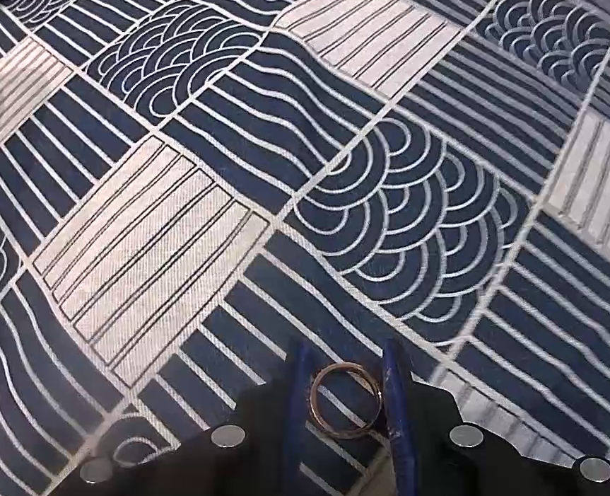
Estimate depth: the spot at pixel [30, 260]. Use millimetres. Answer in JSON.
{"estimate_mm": 148}
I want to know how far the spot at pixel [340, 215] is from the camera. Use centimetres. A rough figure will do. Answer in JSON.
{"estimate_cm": 15}
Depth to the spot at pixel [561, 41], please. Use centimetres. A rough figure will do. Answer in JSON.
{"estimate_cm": 19}
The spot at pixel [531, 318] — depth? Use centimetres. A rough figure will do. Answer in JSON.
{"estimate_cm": 13}
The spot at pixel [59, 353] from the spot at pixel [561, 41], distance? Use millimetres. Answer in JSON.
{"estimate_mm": 283}
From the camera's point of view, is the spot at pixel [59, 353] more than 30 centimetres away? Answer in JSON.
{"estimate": false}
